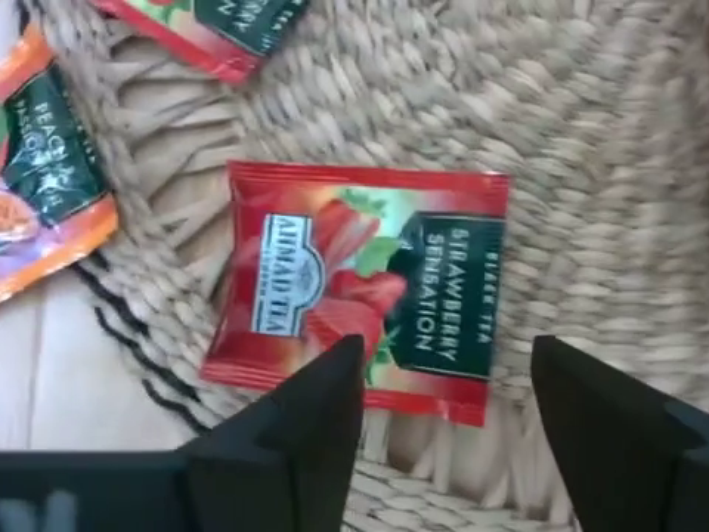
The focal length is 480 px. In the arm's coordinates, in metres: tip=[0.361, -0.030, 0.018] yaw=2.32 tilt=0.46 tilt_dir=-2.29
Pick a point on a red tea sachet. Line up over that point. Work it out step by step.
Red tea sachet: pixel (370, 243)
Where the gripper would land: (446, 345)
Gap right in the picture ≈ -0.020 m
Gap up in the picture ≈ 0.027 m
Picture right, in the arm's axes = (cos(yaw), sin(yaw)) = (cos(2.32), sin(2.32)) = (-0.681, 0.732)
Picture up, in the arm's axes = (-sin(yaw), cos(yaw)) = (-0.732, -0.681)
Move = gap right × picture right + gap up × picture up = -0.020 × (-0.681, 0.732) + 0.027 × (-0.732, -0.681) = (-0.006, -0.033) m
New position = tip + move = (0.361, -0.030) + (-0.006, -0.033) = (0.355, -0.063) m
Distance to move = √((-0.006)² + (-0.033)²) = 0.034 m
Lined up before the move (within 0.02 m)? 0.034 ≥ 0.02, so no
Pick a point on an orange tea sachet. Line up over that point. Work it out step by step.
Orange tea sachet: pixel (22, 209)
Where the gripper would land: (446, 345)
Gap right in the picture ≈ -0.122 m
Gap up in the picture ≈ 0.038 m
Picture right, in the arm's axes = (cos(yaw), sin(yaw)) = (cos(2.32), sin(2.32)) = (-0.681, 0.732)
Picture up, in the arm's axes = (-sin(yaw), cos(yaw)) = (-0.732, -0.681)
Move = gap right × picture right + gap up × picture up = -0.122 × (-0.681, 0.732) + 0.038 × (-0.732, -0.681) = (0.055, -0.115) m
New position = tip + move = (0.361, -0.030) + (0.055, -0.115) = (0.416, -0.145) m
Distance to move = √(0.055² + (-0.115)²) = 0.127 m
Lined up before the move (within 0.02 m)? 0.127 ≥ 0.02, so no
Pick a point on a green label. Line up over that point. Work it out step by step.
Green label: pixel (52, 175)
Where the gripper would land: (446, 345)
Gap right in the picture ≈ -0.113 m
Gap up in the picture ≈ 0.048 m
Picture right, in the arm's axes = (cos(yaw), sin(yaw)) = (cos(2.32), sin(2.32)) = (-0.681, 0.732)
Picture up, in the arm's axes = (-sin(yaw), cos(yaw)) = (-0.732, -0.681)
Move = gap right × picture right + gap up × picture up = -0.113 × (-0.681, 0.732) + 0.048 × (-0.732, -0.681) = (0.042, -0.115) m
New position = tip + move = (0.361, -0.030) + (0.042, -0.115) = (0.403, -0.145) m
Distance to move = √(0.042² + (-0.115)²) = 0.122 m
Lined up before the move (within 0.02 m)? 0.122 ≥ 0.02, so no
